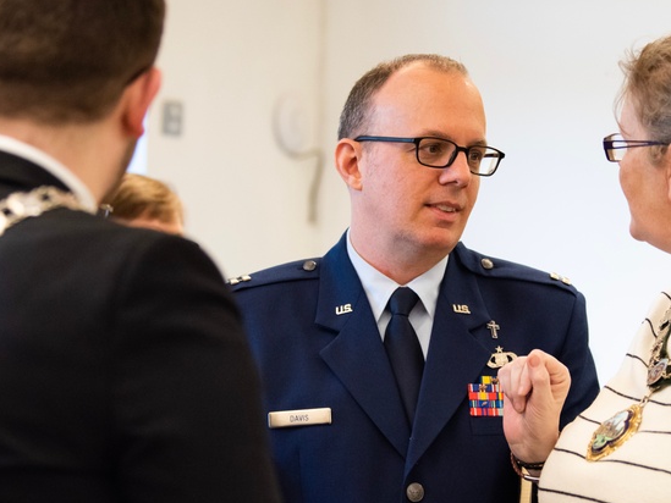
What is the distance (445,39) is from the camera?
628 cm

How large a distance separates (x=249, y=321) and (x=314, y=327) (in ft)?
0.39

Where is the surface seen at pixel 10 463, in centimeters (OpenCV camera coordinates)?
(-26, 17, 107)

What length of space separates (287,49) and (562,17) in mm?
1314

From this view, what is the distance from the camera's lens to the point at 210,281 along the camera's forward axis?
116 cm

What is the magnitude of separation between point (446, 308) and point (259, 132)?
3.85 m

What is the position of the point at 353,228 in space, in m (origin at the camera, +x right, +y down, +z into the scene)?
(0.03, -0.04, 2.51)

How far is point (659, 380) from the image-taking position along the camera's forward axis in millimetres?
1984

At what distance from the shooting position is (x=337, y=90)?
21.4ft

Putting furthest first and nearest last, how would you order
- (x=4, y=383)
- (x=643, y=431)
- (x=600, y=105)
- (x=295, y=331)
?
(x=600, y=105), (x=295, y=331), (x=643, y=431), (x=4, y=383)

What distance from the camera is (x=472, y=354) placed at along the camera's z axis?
237 cm

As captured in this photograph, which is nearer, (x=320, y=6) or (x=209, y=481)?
(x=209, y=481)

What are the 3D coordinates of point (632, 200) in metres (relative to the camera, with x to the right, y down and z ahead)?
(0.48, -0.08, 2.15)

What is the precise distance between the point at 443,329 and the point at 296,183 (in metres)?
4.06

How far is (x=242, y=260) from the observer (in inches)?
238

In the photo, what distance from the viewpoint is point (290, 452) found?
2.30 metres

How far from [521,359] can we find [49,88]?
1130 millimetres

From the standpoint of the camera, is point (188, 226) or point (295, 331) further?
point (188, 226)

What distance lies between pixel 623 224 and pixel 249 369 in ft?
15.5

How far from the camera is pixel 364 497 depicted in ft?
7.40

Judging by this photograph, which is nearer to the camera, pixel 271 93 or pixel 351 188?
pixel 351 188

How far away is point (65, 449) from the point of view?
1.09m

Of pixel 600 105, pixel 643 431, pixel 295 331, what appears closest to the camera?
pixel 643 431
